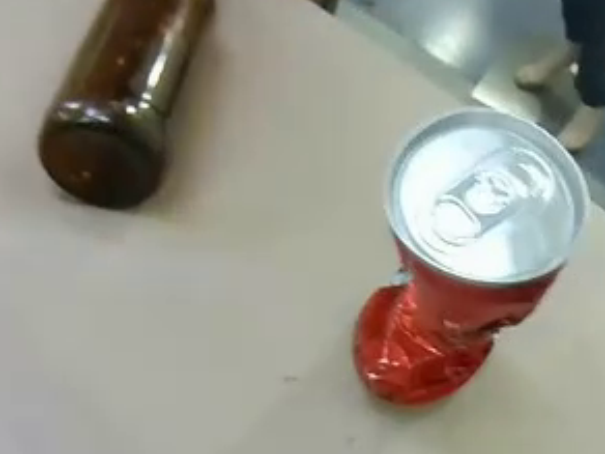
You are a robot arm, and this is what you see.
**I need the width of the crushed red can.**
It's about 40 mm across.

**What is the depth value of the crushed red can?**
About 189 mm from the camera.

**distance from camera to the brown bottle?**
The brown bottle sits about 263 mm away.

